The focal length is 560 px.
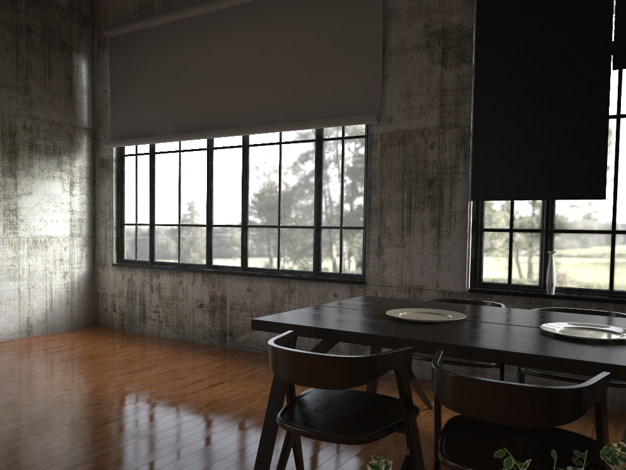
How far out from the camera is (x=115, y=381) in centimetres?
562

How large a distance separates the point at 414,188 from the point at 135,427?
11.7 feet

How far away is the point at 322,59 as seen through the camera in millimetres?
6517

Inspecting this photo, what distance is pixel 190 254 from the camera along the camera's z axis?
7.82 meters

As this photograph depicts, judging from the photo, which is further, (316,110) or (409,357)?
(316,110)

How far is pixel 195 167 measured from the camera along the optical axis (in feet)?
25.4

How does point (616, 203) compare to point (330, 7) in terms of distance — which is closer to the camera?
point (616, 203)

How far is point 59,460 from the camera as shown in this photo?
12.2 feet

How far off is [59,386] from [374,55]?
4.72m

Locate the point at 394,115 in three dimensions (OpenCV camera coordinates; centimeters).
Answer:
(88, -128, 609)

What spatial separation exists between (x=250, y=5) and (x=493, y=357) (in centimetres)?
576

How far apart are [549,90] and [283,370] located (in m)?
4.00

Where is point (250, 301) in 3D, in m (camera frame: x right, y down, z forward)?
(-0.80, 0.85, 7.13)

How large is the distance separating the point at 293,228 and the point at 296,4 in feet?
8.66

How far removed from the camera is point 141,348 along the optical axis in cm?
718

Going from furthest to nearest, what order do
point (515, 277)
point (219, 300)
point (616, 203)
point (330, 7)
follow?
point (219, 300)
point (330, 7)
point (515, 277)
point (616, 203)

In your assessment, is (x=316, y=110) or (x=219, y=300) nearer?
(x=316, y=110)

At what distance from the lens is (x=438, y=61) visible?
583 cm

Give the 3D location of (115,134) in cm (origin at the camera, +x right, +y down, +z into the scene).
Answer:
(-295, -150, 841)

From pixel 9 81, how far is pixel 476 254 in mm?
6416

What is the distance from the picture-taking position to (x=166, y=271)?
26.0 ft

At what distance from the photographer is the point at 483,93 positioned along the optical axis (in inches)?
221

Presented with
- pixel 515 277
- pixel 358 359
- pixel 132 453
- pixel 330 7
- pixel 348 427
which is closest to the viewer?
pixel 358 359
